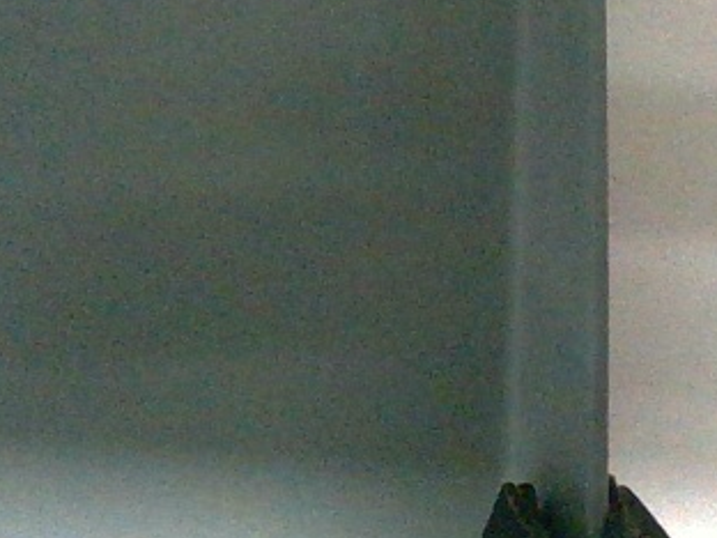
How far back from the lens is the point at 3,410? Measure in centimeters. approx. 11.5 cm
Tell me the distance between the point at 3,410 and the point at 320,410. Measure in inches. approx. 1.5 in
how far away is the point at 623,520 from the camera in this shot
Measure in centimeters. approx. 8.5 cm
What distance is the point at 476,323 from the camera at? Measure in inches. approx. 4.5 in
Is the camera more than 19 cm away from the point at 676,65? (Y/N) N
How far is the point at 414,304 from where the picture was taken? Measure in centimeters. approx. 11.7 cm
